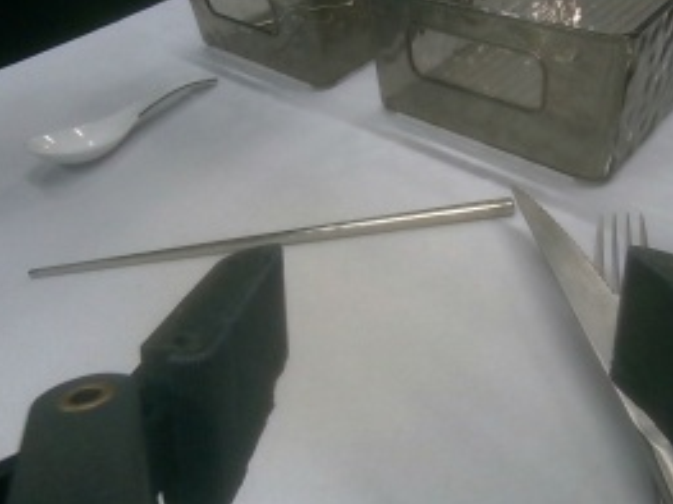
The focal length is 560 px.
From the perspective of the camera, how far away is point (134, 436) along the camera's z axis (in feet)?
0.20

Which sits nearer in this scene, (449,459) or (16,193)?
(449,459)

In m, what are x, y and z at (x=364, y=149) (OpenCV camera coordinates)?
(0.017, -0.059, 0.319)

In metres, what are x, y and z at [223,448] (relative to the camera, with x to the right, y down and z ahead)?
(-0.014, 0.025, 0.072)

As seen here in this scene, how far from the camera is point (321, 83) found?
1.234ft

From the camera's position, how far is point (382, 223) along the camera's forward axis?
0.27m

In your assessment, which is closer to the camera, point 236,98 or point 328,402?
point 328,402

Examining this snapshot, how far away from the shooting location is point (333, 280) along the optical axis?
0.25 metres

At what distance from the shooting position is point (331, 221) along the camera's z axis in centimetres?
28.1

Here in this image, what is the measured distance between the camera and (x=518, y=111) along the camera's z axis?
266 millimetres

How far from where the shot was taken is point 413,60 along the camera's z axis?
30.0cm

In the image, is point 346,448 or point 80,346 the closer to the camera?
point 346,448

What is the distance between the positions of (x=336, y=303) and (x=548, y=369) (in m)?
0.09

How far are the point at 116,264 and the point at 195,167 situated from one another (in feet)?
0.26

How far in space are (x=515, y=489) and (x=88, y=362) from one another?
0.18 m

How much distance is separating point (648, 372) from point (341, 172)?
0.771 ft

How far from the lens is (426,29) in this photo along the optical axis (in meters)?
0.28

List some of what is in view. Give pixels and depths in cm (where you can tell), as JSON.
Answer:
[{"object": "knife", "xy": [577, 282], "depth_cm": 20.8}, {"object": "chopstick", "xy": [282, 236]}, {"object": "fork", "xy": [620, 241]}]
